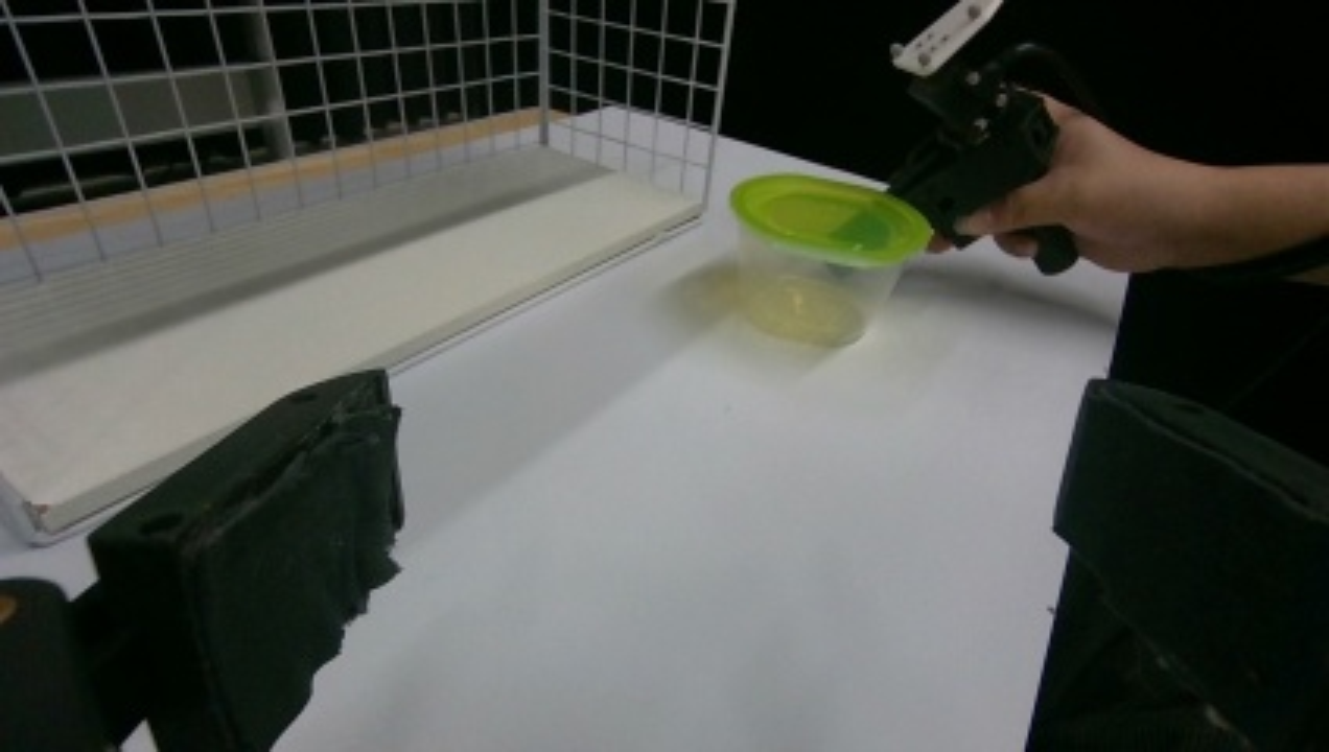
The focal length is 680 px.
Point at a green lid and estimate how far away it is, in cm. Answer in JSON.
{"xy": [832, 220], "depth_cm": 39.3}
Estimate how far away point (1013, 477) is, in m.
0.291
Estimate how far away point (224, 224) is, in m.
0.373
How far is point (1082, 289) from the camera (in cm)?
45.9
